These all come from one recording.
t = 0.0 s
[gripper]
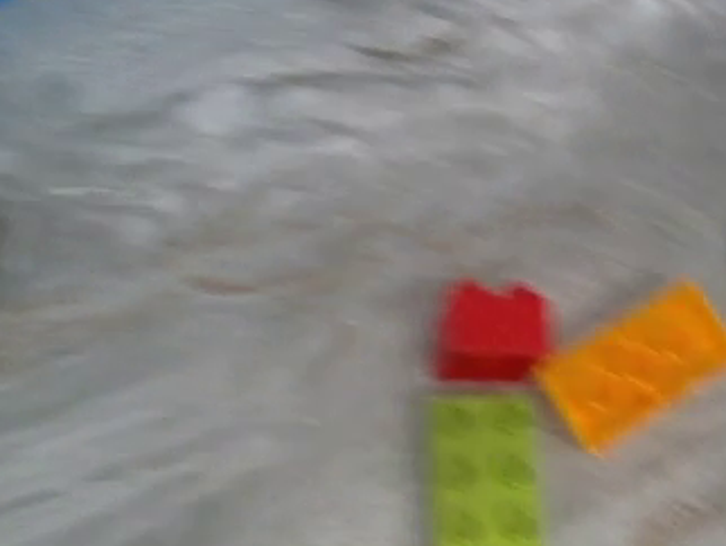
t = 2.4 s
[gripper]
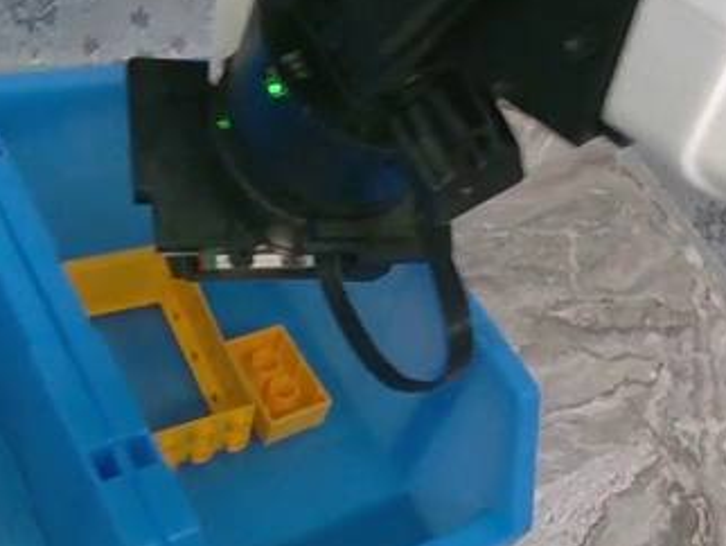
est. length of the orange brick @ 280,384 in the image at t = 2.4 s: 5.2 cm
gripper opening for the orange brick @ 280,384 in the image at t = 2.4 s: 3.0 cm
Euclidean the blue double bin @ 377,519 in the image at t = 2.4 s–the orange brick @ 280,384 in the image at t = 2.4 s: 7.7 cm
